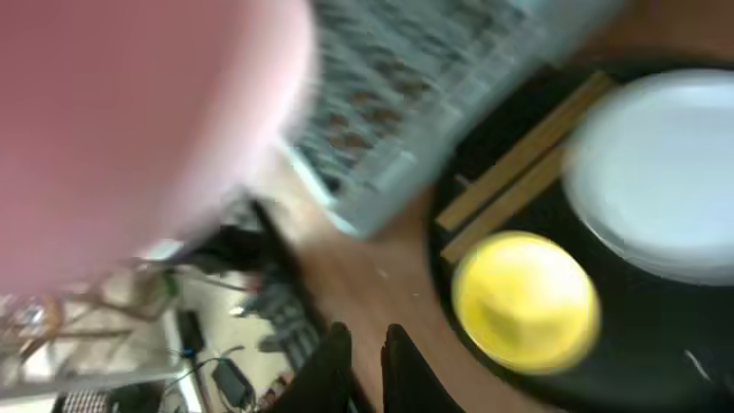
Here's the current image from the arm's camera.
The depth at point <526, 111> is 43.7 centimetres.
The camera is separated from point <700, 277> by 32.3 centimetres.
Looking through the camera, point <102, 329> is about 196.3 centimetres away.
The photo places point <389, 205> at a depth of 47.7 centimetres.
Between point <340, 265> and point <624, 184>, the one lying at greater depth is point <340, 265>.
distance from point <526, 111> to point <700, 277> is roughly 23.1 centimetres
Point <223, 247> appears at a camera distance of 48.1 centimetres.
